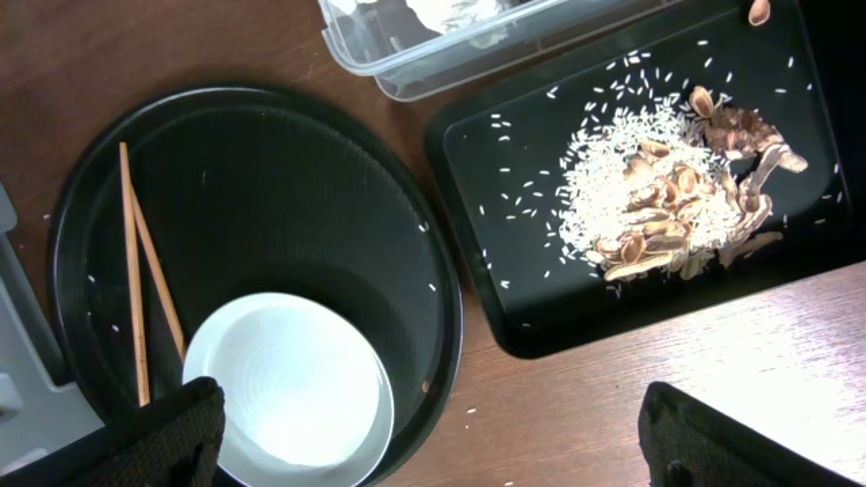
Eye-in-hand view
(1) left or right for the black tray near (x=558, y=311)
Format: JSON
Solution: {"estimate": "right"}
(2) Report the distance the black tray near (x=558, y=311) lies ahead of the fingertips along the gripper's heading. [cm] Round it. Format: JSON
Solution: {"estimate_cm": 21}
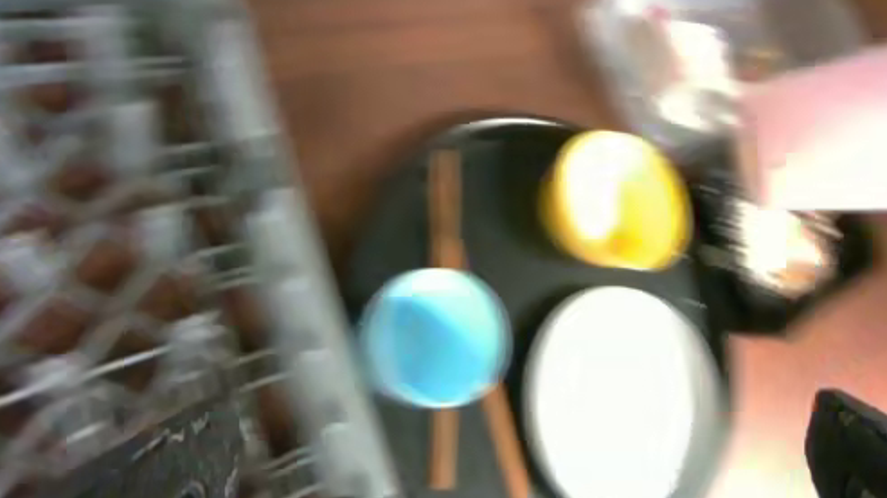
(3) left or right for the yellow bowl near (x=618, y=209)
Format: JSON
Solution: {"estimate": "right"}
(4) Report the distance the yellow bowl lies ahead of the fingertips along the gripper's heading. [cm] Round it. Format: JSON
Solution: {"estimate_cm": 41}
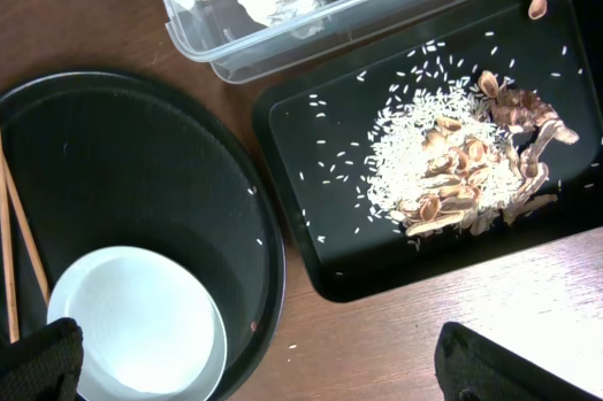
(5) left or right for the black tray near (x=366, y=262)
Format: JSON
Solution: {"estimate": "right"}
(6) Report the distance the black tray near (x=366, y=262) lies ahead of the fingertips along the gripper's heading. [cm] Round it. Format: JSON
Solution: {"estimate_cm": 21}
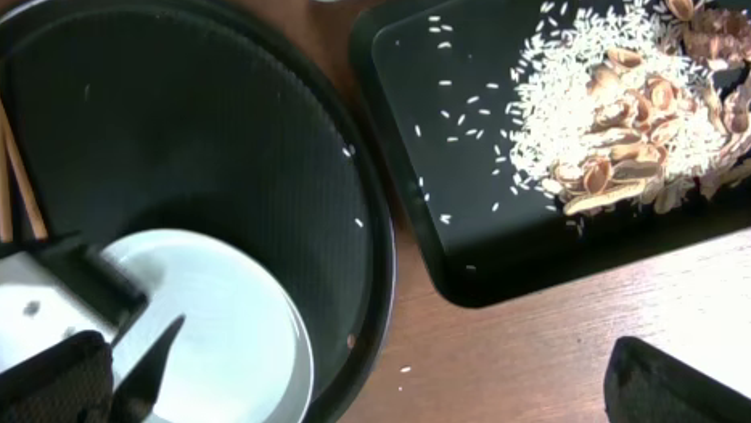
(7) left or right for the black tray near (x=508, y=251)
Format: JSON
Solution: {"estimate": "right"}
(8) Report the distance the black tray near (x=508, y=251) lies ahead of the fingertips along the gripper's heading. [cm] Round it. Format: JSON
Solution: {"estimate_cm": 21}
